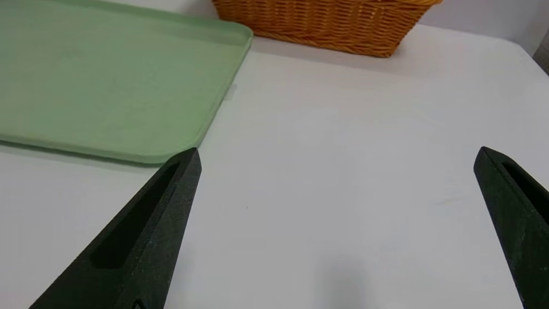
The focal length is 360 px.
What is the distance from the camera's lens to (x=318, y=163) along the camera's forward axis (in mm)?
286

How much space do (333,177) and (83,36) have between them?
32.1cm

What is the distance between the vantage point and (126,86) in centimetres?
34.3

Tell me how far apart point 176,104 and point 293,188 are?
137 millimetres

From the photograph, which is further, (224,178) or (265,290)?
(224,178)

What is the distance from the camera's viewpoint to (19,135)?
0.884 feet

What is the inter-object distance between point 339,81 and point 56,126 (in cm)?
26.5

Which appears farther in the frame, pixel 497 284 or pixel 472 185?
pixel 472 185

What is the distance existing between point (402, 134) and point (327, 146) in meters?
0.079

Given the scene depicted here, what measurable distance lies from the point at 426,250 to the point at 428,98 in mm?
215

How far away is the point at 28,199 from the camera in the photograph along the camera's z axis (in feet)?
0.776

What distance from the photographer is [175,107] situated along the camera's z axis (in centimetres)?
32.5

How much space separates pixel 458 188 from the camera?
276 mm

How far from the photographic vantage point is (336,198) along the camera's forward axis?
0.257m

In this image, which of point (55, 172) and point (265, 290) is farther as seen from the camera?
point (55, 172)

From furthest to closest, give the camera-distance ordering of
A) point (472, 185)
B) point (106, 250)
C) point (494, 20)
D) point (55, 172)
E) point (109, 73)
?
point (494, 20) → point (109, 73) → point (472, 185) → point (55, 172) → point (106, 250)

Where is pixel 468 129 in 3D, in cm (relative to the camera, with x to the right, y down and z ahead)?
(19.3, -2.5, 34.4)

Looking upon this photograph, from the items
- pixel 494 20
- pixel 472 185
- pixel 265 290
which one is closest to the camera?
pixel 265 290

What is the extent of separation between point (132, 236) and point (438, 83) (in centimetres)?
41.8

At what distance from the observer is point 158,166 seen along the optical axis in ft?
0.883

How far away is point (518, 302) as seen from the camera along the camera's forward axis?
0.655 ft

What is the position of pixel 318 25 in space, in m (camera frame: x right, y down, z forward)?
(0.053, -0.154, 0.435)

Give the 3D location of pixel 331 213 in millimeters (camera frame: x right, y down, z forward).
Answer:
(40, 41, 246)
